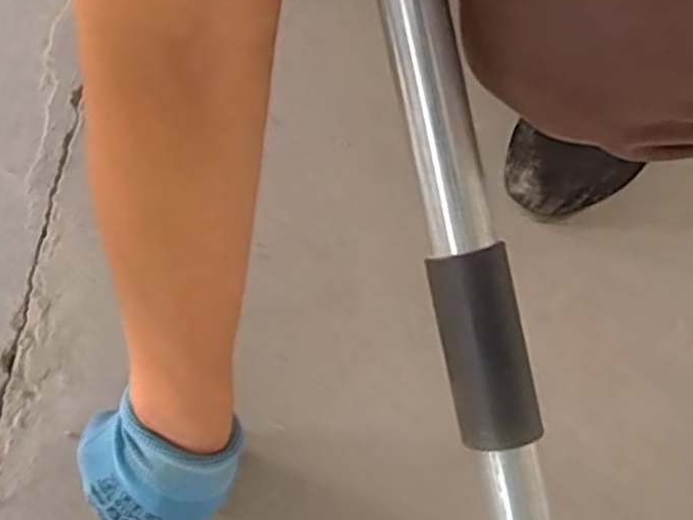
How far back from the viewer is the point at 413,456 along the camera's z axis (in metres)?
0.51

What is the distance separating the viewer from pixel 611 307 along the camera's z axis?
58.6 cm

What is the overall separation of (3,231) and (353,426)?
1.016 ft

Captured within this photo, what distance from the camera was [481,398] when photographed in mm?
267

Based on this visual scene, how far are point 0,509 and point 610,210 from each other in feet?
1.70

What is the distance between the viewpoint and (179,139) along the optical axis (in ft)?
0.98

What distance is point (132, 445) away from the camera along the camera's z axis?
39.4cm

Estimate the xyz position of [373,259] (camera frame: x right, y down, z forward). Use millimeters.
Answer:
(19, 0, 568)

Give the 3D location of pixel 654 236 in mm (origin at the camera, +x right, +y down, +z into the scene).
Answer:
(242, -17, 612)

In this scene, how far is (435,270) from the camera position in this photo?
27.1 centimetres

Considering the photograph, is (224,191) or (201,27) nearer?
(201,27)

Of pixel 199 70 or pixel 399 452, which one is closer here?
pixel 199 70

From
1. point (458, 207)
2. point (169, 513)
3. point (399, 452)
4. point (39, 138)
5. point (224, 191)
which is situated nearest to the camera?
point (458, 207)

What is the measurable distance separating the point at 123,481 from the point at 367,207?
0.29 m

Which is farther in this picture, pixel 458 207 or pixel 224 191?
pixel 224 191

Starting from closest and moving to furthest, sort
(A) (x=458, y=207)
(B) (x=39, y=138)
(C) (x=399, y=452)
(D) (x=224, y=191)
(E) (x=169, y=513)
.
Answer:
(A) (x=458, y=207), (D) (x=224, y=191), (E) (x=169, y=513), (C) (x=399, y=452), (B) (x=39, y=138)

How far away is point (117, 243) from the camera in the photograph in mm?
317

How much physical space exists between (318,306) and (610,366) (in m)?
0.23

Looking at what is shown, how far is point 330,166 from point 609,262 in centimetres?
23.1

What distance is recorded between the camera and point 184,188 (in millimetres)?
308

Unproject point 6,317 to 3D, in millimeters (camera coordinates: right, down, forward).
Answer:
(-257, 43, 524)

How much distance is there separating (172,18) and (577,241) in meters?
0.42

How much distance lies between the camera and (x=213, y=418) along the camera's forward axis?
0.38 m
